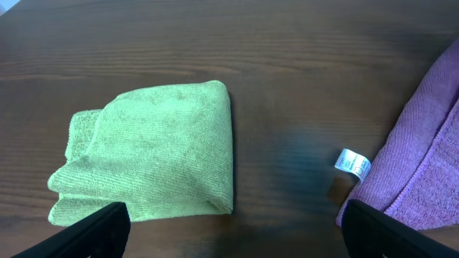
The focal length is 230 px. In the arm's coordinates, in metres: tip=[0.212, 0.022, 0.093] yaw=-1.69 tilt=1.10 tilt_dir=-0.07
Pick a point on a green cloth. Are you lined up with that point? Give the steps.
Green cloth: at (148, 151)
Going straight down, the gripper lands at: (242, 253)
Offset right in the picture ≈ -0.074 m
Offset up in the picture ≈ 0.070 m
Picture right, in the arm's axes = (cos(yaw), sin(yaw)) = (cos(-1.69), sin(-1.69)) = (-0.119, -0.993)
Picture up, in the arm's axes = (-sin(yaw), cos(yaw)) = (0.993, -0.119)
Move = offset right * picture right + offset up * picture up = -0.074 * (-0.119, -0.993) + 0.070 * (0.993, -0.119) = (0.078, 0.065) m
New position = tip + move = (0.212, 0.022) + (0.078, 0.065) = (0.290, 0.087) m
Distance to move = sqrt(0.078^2 + 0.065^2) = 0.102 m
Lined up (within 0.02 m)? 0.102 >= 0.02, so no
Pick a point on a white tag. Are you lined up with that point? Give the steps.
White tag: at (353, 163)
Going straight down, the gripper lands at: (242, 253)
Offset right in the picture ≈ 0.090 m
Offset up in the picture ≈ 0.058 m
Picture right, in the arm's axes = (cos(yaw), sin(yaw)) = (cos(-1.69), sin(-1.69)) = (-0.119, -0.993)
Picture up, in the arm's axes = (-sin(yaw), cos(yaw)) = (0.993, -0.119)
Move = offset right * picture right + offset up * picture up = 0.090 * (-0.119, -0.993) + 0.058 * (0.993, -0.119) = (0.047, -0.096) m
New position = tip + move = (0.212, 0.022) + (0.047, -0.096) = (0.259, -0.074) m
Distance to move = sqrt(0.047^2 + (-0.096)^2) = 0.107 m
Lined up (within 0.02 m)? 0.107 >= 0.02, so no
